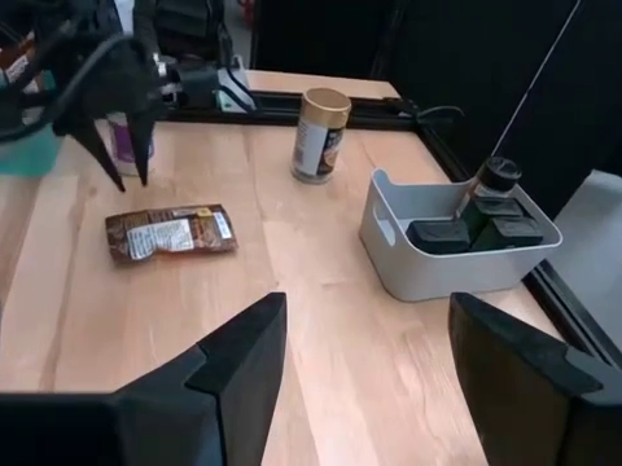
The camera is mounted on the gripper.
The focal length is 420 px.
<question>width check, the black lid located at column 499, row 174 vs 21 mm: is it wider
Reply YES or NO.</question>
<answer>YES</answer>
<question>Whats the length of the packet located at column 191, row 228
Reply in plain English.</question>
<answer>121 mm end to end.</answer>
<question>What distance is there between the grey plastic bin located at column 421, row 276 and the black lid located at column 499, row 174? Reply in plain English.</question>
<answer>Straight line: 158 mm.</answer>
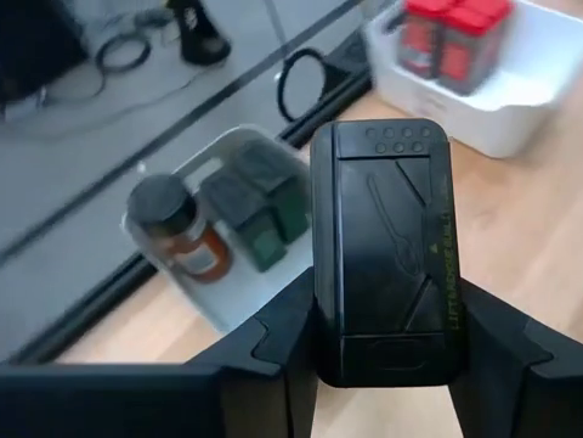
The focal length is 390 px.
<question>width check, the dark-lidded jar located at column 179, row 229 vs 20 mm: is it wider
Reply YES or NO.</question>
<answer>YES</answer>
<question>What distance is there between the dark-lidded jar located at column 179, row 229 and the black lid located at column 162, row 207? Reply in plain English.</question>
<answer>Straight line: 19 mm.</answer>
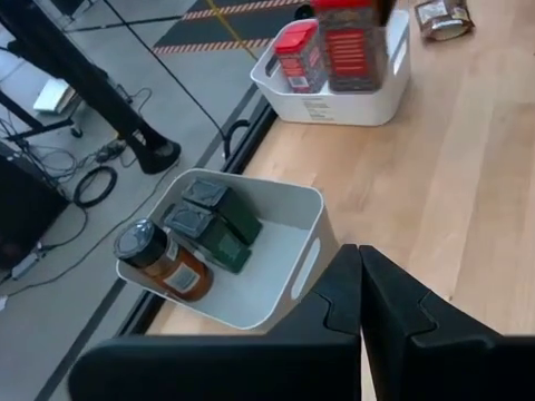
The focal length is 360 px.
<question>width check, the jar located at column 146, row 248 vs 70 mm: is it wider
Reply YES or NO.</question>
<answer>NO</answer>
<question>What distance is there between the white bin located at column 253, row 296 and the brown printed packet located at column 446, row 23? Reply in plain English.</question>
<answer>Straight line: 467 mm.</answer>
